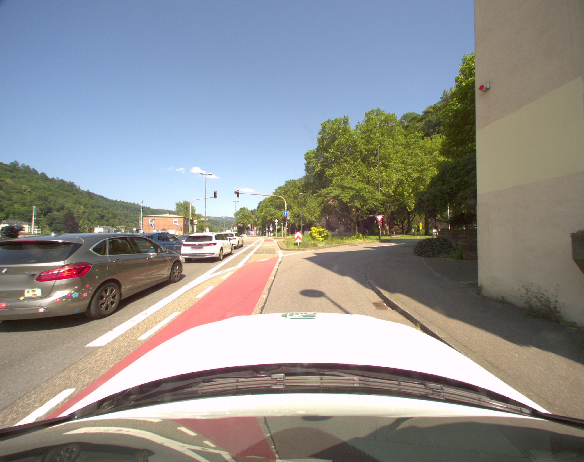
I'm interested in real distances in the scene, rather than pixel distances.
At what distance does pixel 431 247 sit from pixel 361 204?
39.5 feet

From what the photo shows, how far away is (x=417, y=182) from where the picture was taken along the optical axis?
37.2 m

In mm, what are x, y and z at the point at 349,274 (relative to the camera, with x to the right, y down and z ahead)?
(1800, 1504, 7418)

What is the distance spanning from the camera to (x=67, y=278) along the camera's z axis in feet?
11.8

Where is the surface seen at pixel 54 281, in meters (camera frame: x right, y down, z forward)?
(-3.77, 0.80, 3.41)

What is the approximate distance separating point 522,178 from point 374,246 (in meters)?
14.4

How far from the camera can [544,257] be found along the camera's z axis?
3.42 meters

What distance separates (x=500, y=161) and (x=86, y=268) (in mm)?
7638

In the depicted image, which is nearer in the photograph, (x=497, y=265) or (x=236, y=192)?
(x=497, y=265)

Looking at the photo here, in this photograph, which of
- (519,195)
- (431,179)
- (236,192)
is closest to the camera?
(519,195)

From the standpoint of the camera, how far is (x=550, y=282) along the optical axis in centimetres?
331

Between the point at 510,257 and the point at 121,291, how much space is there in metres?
7.43

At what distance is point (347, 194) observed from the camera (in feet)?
67.7

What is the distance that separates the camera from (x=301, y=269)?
8.48m

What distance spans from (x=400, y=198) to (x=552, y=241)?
132 ft

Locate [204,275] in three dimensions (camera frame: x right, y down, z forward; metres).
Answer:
(-3.26, 1.59, 7.74)

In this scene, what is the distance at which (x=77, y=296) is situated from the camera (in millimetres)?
3526

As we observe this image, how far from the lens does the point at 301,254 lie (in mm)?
13412

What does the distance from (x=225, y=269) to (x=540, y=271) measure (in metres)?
8.72

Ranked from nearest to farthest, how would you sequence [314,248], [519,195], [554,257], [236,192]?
[554,257] < [519,195] < [314,248] < [236,192]

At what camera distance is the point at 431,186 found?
13.6 meters

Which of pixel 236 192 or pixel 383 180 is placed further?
pixel 383 180

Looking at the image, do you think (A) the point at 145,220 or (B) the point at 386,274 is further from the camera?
(A) the point at 145,220
